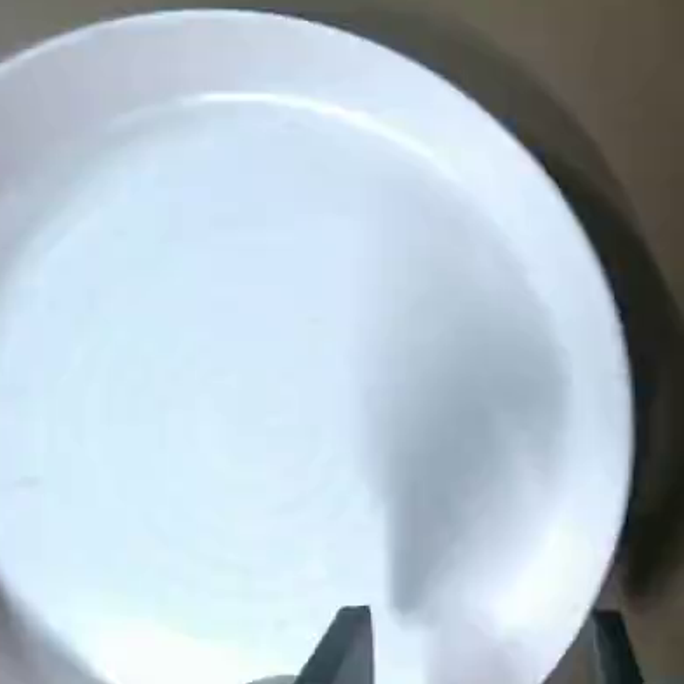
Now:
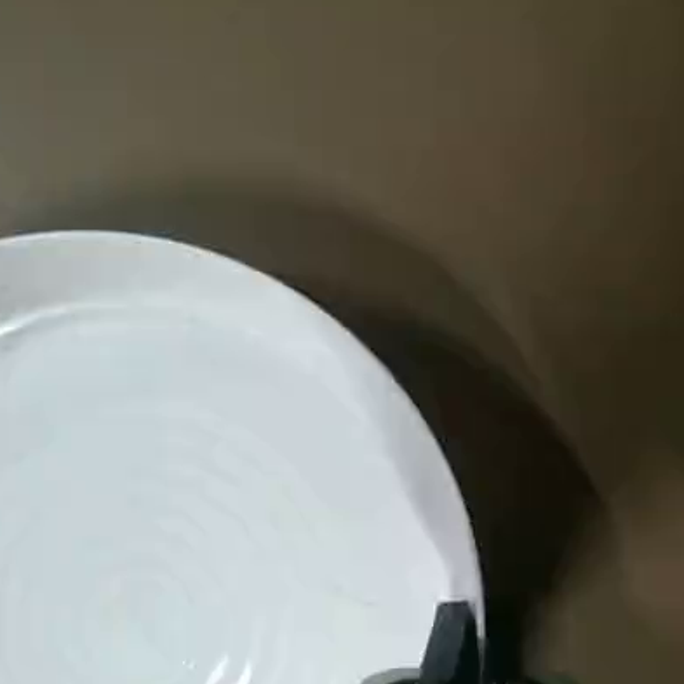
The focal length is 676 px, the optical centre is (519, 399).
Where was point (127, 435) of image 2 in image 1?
[207, 369]
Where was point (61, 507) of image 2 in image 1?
[133, 439]
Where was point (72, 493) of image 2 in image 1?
[145, 425]
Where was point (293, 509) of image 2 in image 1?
[373, 454]
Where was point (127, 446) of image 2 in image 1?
[206, 380]
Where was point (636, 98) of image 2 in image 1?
out of view
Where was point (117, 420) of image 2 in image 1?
[197, 352]
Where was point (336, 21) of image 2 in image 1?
out of view
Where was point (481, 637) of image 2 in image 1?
on the gripper
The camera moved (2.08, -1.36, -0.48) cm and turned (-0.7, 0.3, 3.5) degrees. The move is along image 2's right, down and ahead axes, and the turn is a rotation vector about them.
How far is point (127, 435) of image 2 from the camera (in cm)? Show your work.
Same point in image 1: (207, 369)
Lens distortion: small
Corrected for the turn = (207, 369) rotated by (0.7, -0.3, -3.5) degrees = (201, 380)
Shift in x = 201 − 127 = 74 px
Pixels from centre = 201 − 519 = -318 px
Depth = (focal length × move right − pixels from centre × move ahead) ÷ shift = (676 × 2.08 − (-318) × (-0.48)) ÷ 74 = (1406.08 − 152.64) ÷ 74 = 1253.44 ÷ 74 = 16.9 cm
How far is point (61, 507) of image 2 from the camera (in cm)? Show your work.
Same point in image 1: (133, 439)
Lens distortion: small
Corrected for the turn = (133, 439) rotated by (0.7, -0.3, -3.5) degrees = (132, 454)
Shift in x = 132 − 61 = 71 px
Pixels from centre = 132 − 519 = -387 px
Depth = (focal length × move right − pixels from centre × move ahead) ÷ shift = (676 × 2.08 − (-387) × (-0.48)) ÷ 71 = (1406.08 − 185.76) ÷ 71 = 1220.32 ÷ 71 = 17.2 cm
